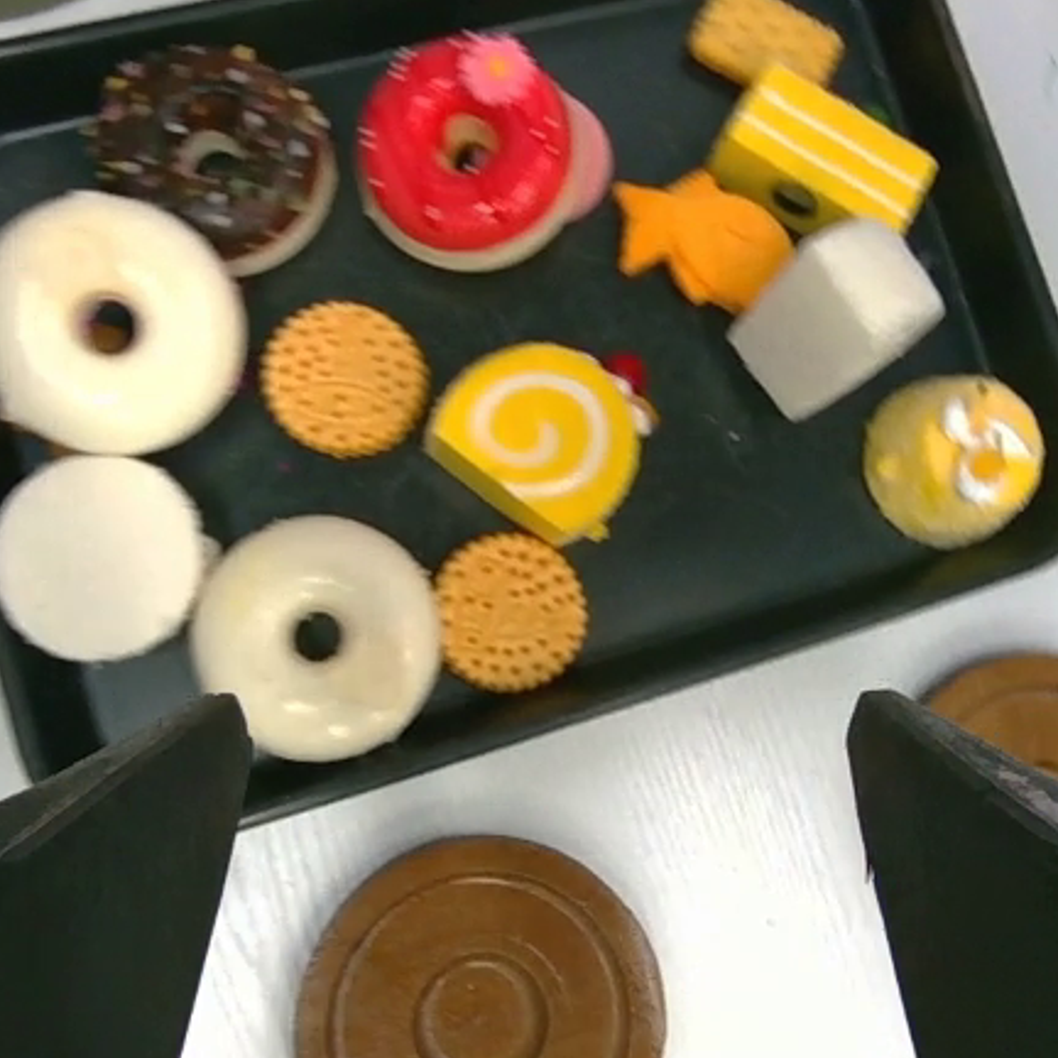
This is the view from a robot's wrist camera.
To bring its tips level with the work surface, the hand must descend 183 millimetres.
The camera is 332 millimetres above the work surface.
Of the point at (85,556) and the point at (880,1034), the point at (880,1034) is lower.
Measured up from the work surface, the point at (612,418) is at 34 millimetres.
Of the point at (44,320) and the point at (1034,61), the point at (44,320) is higher.
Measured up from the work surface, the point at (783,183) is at 20 millimetres.
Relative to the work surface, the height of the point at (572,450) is 35 millimetres.
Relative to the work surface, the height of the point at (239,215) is 30 millimetres.
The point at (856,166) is 27 millimetres above the work surface.
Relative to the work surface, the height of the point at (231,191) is 32 millimetres.
